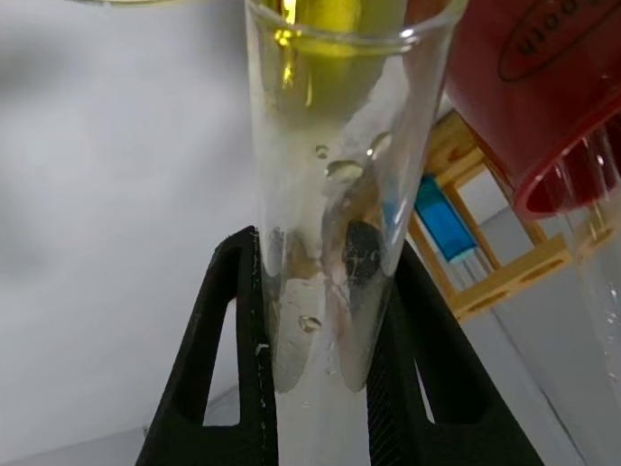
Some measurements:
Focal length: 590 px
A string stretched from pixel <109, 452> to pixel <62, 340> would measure 347 mm.
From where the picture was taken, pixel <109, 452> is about 633 mm away.
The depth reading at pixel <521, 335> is 493 mm.
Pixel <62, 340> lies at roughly 347 mm from the camera.
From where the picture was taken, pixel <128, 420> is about 624 mm away.
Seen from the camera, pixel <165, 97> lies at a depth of 198 mm.
